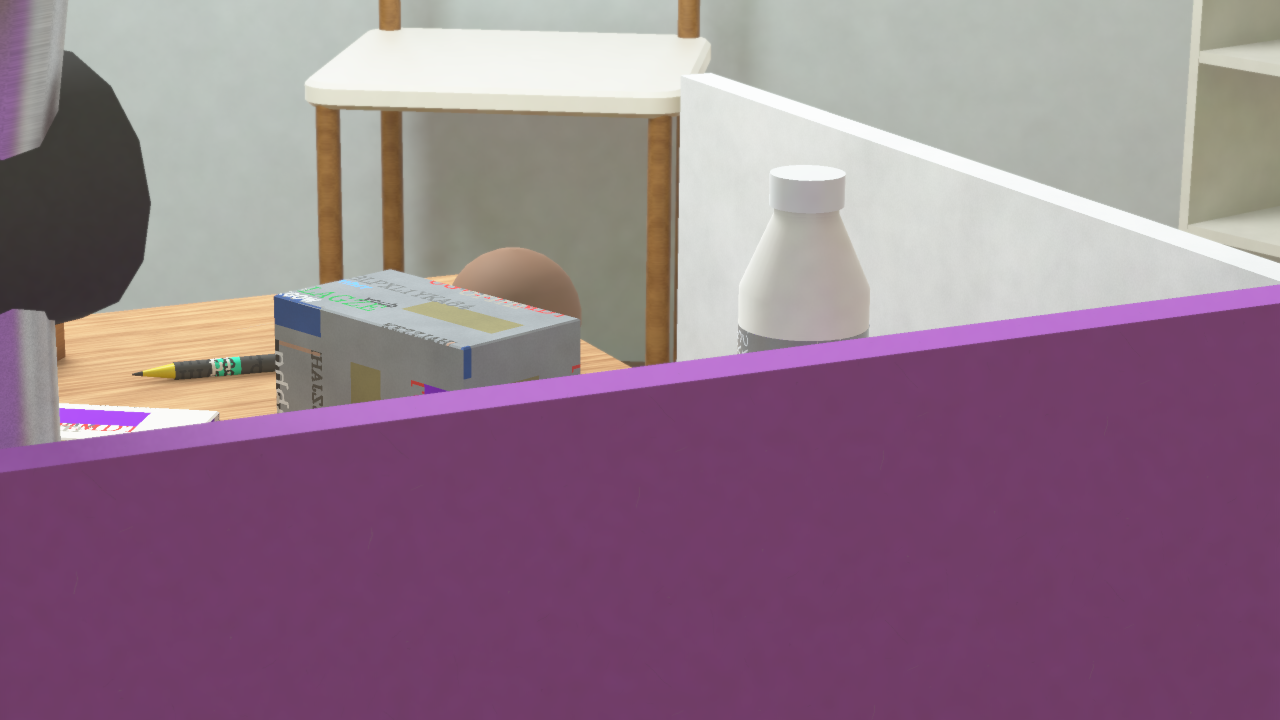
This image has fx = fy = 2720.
| the spot at pixel <294, 313> camera range | 3.9 ft. |
| the spot at pixel <407, 264> camera range | 12.0 ft. |
| the spot at pixel <1144, 102> camera range | 11.5 ft. |
